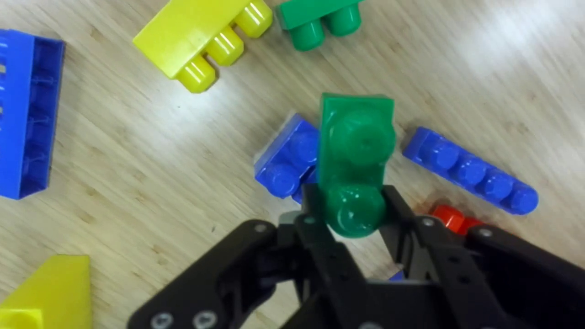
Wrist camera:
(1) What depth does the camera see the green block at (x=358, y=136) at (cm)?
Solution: 14.2
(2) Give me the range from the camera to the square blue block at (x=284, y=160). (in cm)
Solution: 26.9
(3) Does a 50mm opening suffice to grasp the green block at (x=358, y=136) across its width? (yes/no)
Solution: yes
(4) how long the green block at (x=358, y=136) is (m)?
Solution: 0.063
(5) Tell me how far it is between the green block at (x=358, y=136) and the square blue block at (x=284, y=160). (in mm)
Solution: 131
